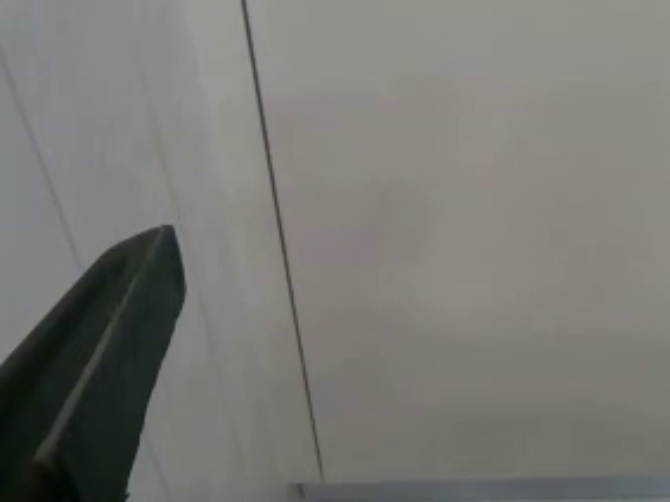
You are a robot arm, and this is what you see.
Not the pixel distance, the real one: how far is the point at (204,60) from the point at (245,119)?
45mm
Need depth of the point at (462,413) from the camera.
680mm
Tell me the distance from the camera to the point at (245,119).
511mm
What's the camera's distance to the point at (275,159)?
525mm
